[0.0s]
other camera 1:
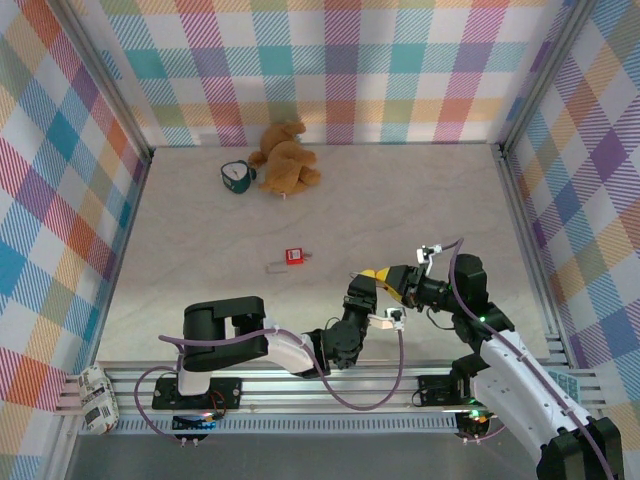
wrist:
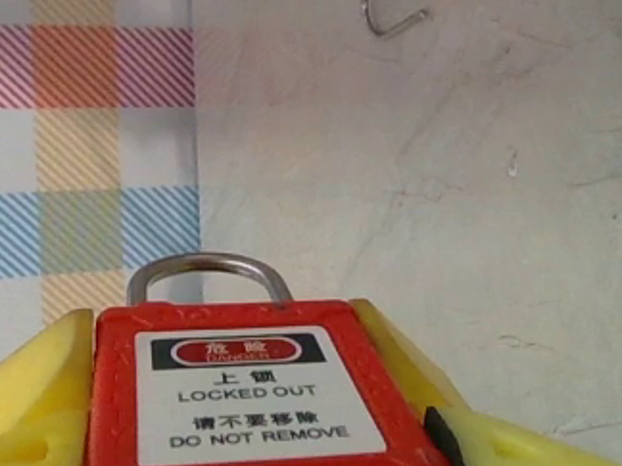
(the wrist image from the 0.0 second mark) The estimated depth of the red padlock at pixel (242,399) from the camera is 8.8 centimeters.
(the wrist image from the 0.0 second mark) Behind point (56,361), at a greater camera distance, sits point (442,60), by 24.9 centimeters.
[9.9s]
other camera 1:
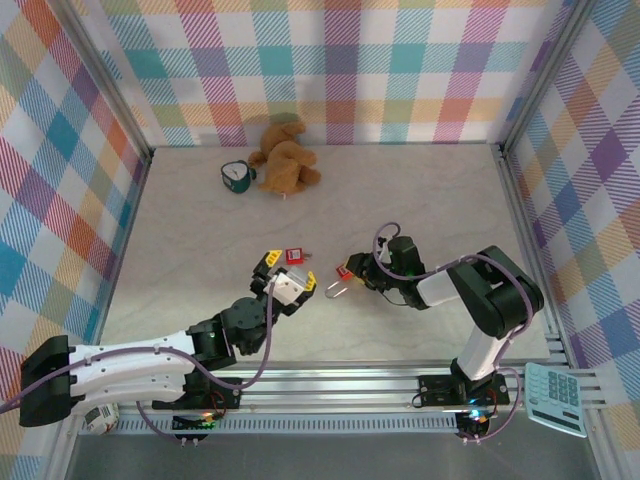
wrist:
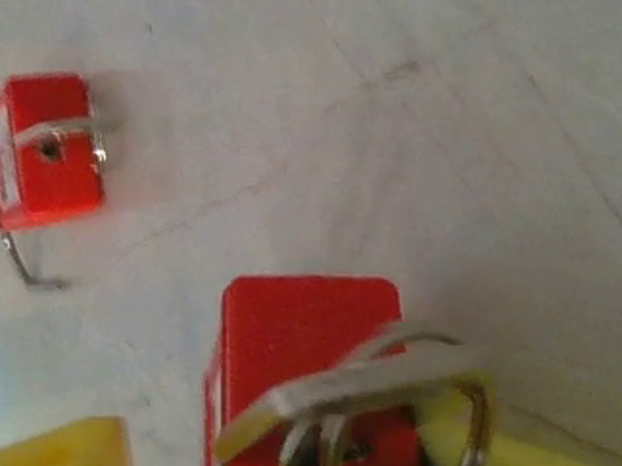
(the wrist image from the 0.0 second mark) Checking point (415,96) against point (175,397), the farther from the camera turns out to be point (415,96).
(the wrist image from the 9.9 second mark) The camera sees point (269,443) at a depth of 8.0 centimeters.
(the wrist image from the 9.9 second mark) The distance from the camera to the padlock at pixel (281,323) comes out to 8.8 centimeters.
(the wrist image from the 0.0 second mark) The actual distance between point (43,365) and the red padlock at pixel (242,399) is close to 3.0 centimeters.
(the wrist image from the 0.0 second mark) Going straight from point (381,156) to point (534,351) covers 14.4 centimeters.
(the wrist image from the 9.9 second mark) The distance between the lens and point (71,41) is 20.9 centimeters.
